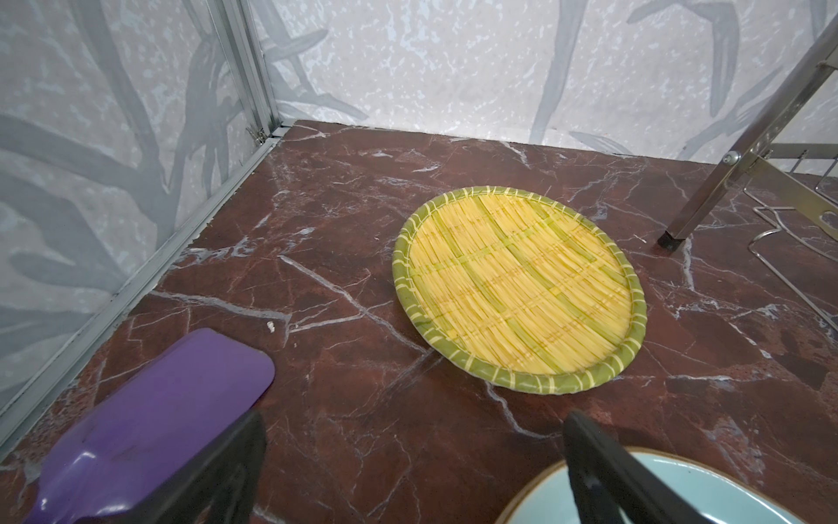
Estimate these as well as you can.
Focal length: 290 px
**Checking: how far is the teal plate seen at (726, 501) from my camera right now?**
5.2 inches

**Is the yellow ribbed plate seen at (519, 290) less than 11 inches from the gripper's fingertips? True or false?**
True

**What's the lateral misalignment of the teal plate seen at (726, 501) relative to the jaws?**
5.5 inches to the right

**In the wrist camera's image, what's the vertical gap between the teal plate seen at (726, 501) and the gripper's pointing direction?**
2.4 inches down

